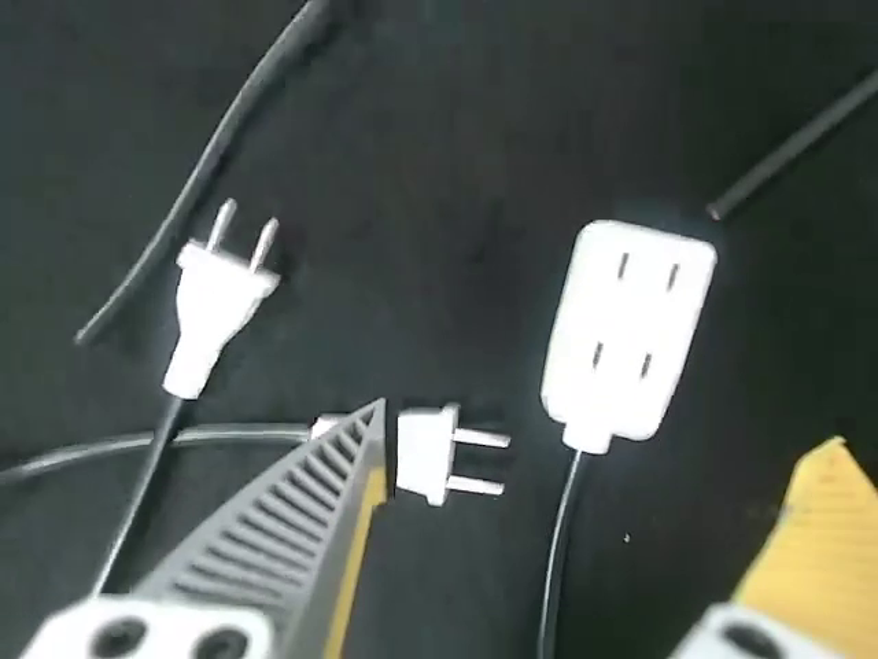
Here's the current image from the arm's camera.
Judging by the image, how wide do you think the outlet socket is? 3.1 cm.
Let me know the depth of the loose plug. 16.2 cm.
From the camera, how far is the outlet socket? 14.5 cm.
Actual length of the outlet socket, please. 5.7 cm.
